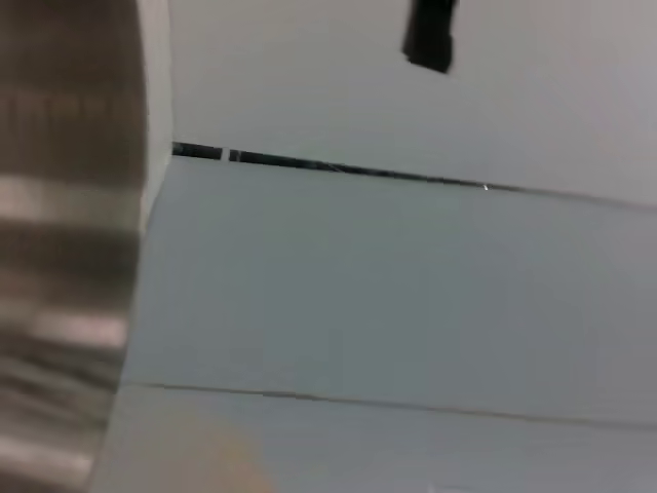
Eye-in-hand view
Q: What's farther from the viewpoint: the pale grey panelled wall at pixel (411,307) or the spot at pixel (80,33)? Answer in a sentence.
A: When the pale grey panelled wall at pixel (411,307) and the spot at pixel (80,33) are compared by camera distance, the farther is the pale grey panelled wall at pixel (411,307).
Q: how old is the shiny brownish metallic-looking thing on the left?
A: i can't tell its age from a photo.
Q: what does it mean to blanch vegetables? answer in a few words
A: boil briefly, then chill in ice water
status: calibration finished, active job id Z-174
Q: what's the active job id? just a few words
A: it's Z-174
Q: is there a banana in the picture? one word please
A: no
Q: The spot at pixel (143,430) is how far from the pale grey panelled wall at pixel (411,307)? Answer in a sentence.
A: A string stretched from the pale grey panelled wall at pixel (411,307) to the spot at pixel (143,430) would measure 29.8cm.
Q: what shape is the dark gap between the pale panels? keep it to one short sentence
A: it's a long, thin strip that narrows toward the right.
